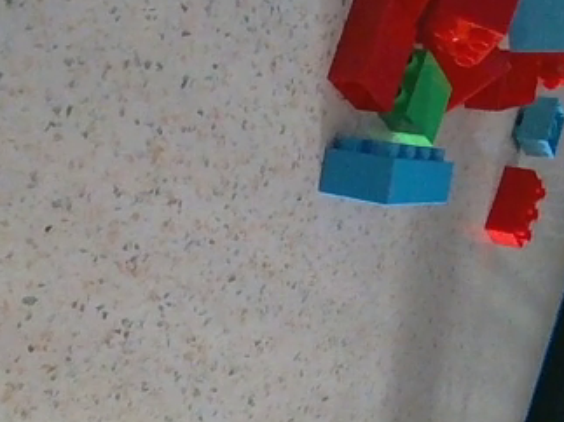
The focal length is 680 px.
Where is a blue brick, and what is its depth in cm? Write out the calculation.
Position in the image: (365, 171)
Endpoints: (383, 202), (390, 144)
Size in the image = sqrt((390 - 383)**2 + (202 - 144)**2) = 58 px
Real size ~ 2.3 cm
Distance = focal length * real size / size in the image = 680 * 2.3 / 58 = 27.0 cm
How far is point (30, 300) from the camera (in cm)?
18.4
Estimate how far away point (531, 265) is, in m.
0.583
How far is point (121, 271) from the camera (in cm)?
20.8
